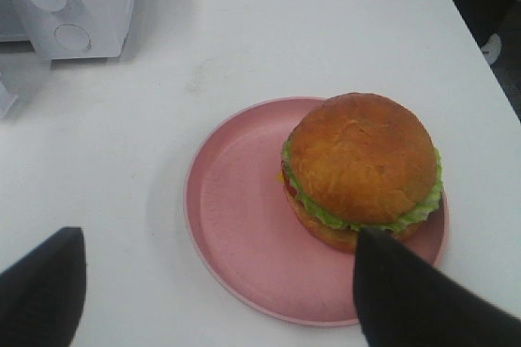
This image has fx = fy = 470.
Where is the burger at [362, 165] left-right relative to the gripper fingers, and how far, in centimetres? 9.8 centimeters right.
Measured only along the gripper's pointing direction, how far away from the fingertips is the pink plate at [251, 242], in centimetres? About 22.6 centimeters.
In which direction and by how much should the end effector translate sideways to align with the pink plate at [251, 242], in centimetres? 2.9 centimeters right.
Where along the depth axis is the burger at [362, 165], counting from the camera, in centimetres? About 31.5 centimeters.
